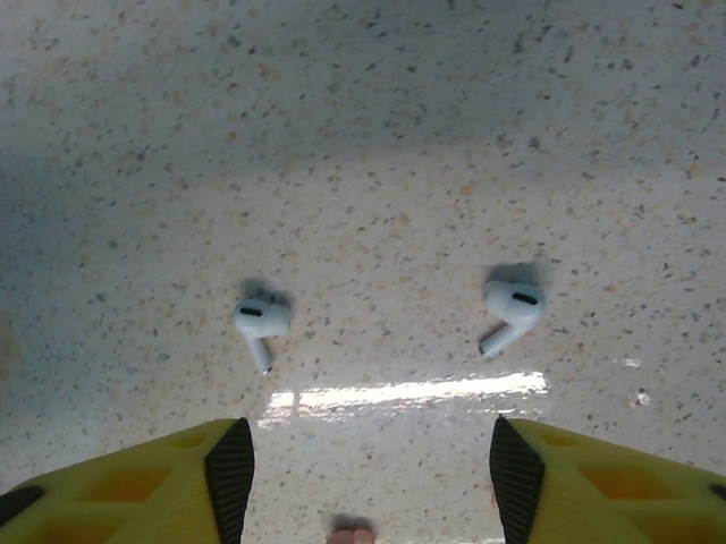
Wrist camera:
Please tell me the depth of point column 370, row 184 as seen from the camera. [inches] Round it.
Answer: around 6 in
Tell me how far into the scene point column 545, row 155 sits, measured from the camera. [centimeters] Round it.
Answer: around 15 cm
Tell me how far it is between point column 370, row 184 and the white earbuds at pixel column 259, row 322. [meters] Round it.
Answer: around 0.07 m
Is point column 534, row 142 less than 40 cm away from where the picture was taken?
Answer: yes
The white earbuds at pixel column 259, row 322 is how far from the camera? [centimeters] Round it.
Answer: around 17 cm
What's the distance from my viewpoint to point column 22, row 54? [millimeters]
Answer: around 174 mm
